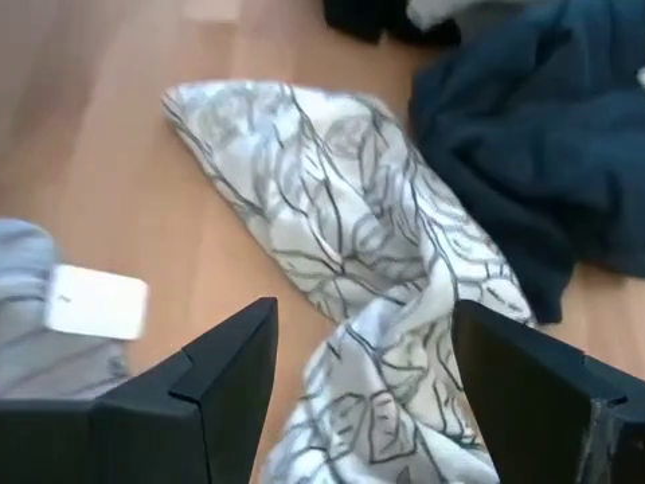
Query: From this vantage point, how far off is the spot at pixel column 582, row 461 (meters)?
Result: 0.060 m.
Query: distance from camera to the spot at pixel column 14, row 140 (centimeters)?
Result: 29.4 cm.
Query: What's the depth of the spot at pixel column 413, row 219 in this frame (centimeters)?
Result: 23.2 cm.
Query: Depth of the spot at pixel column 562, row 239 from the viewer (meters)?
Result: 0.263 m.
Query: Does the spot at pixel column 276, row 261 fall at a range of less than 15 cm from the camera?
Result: No.
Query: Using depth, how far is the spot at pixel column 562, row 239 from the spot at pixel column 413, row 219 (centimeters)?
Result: 10.2 cm.
